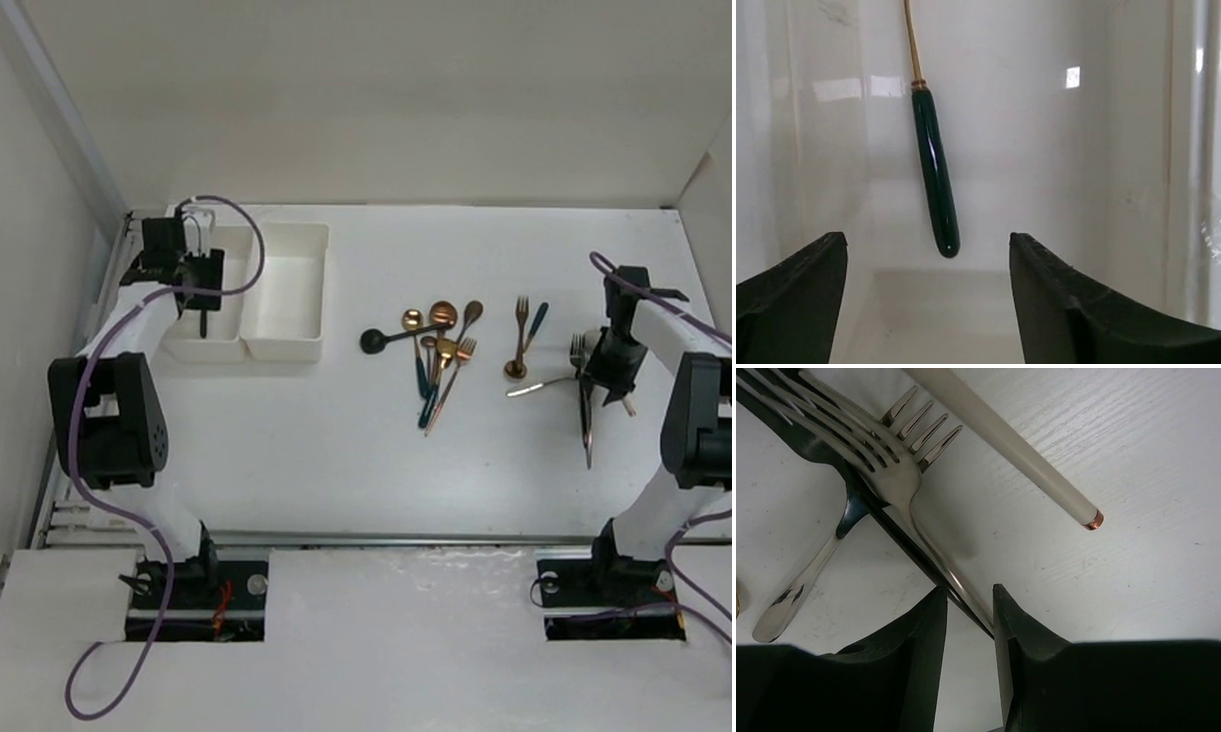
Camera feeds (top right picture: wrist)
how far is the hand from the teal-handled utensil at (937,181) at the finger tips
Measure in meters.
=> Approx. 0.075 m.
